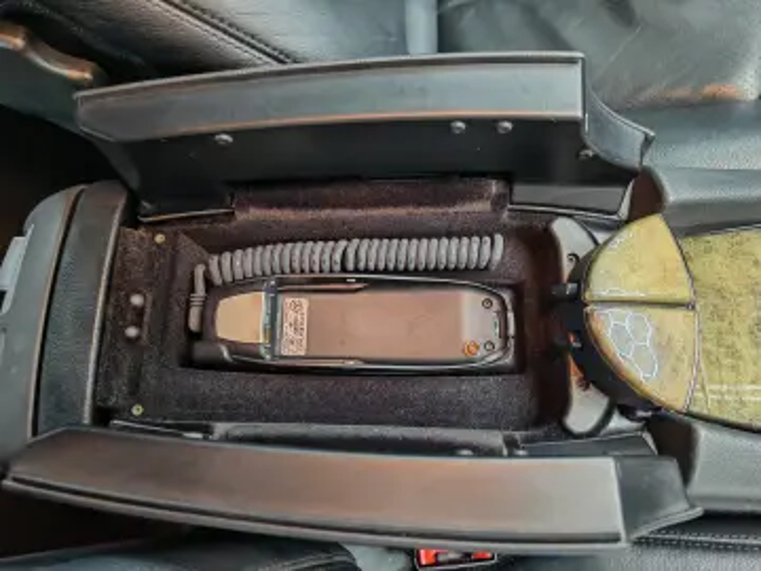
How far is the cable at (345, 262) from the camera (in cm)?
35.2
